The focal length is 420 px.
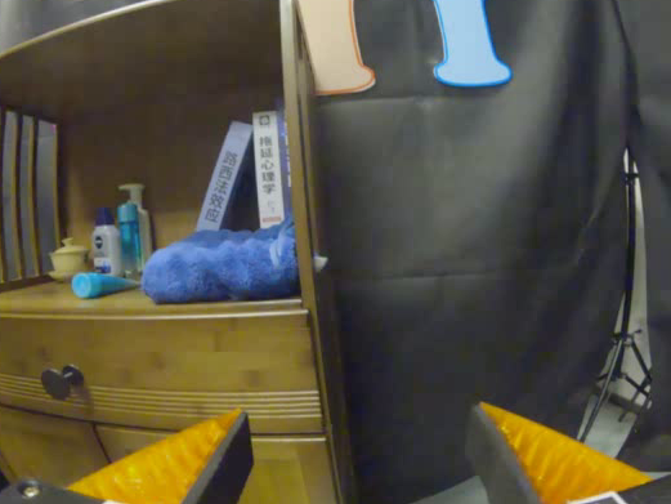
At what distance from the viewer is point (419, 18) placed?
72.6 cm

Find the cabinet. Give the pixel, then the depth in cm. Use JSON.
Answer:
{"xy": [215, 346], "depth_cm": 37.4}

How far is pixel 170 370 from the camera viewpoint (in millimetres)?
377

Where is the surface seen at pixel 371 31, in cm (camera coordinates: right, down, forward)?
(6.4, -50.2, 73.0)

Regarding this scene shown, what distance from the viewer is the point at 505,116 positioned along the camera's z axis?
0.732m

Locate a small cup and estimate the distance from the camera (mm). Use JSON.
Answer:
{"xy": [68, 259], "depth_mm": 663}

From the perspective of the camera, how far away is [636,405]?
2.944 ft

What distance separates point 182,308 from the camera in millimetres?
382

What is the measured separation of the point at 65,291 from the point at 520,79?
3.043 ft

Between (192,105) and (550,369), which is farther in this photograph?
(550,369)

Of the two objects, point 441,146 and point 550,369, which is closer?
point 441,146

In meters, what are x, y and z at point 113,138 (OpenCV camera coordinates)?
(-0.453, -0.262, 0.745)

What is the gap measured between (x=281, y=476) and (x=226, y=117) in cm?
67.7

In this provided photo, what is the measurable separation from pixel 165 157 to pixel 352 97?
1.240ft

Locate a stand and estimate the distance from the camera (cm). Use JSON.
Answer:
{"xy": [626, 342], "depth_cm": 88.6}

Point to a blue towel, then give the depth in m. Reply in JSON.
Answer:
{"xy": [223, 267], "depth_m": 0.375}

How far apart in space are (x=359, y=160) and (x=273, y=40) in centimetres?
30.1

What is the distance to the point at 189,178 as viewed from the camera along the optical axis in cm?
74.9

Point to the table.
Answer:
(17,300)

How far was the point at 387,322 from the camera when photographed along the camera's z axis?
0.768 m

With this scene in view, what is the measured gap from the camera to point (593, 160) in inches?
29.78
